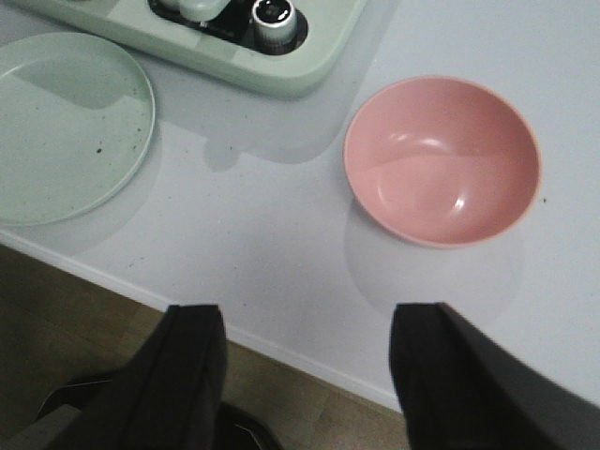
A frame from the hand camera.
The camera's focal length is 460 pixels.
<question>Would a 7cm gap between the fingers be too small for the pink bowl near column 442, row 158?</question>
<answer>yes</answer>
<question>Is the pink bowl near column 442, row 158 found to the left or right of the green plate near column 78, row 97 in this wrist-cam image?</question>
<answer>right</answer>
